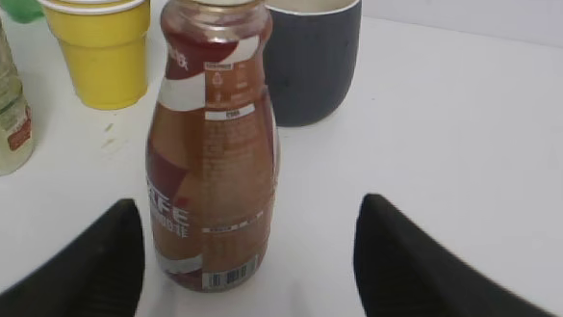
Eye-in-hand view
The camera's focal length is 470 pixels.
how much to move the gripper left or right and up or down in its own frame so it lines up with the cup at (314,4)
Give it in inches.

Right: 1.9 in and up: 0.8 in

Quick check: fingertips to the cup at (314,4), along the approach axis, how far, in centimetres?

23.6 cm

